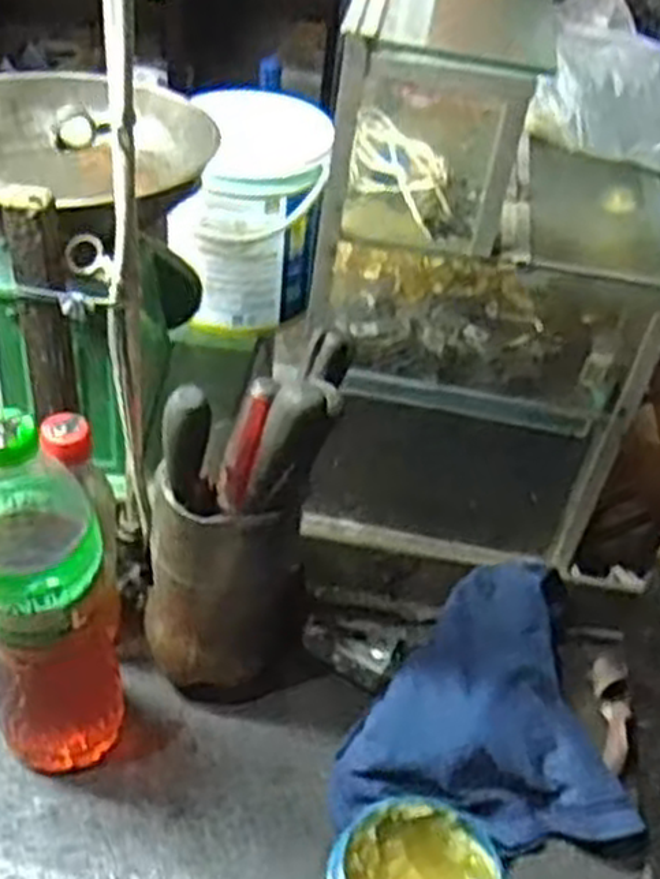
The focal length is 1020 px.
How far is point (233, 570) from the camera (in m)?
0.630
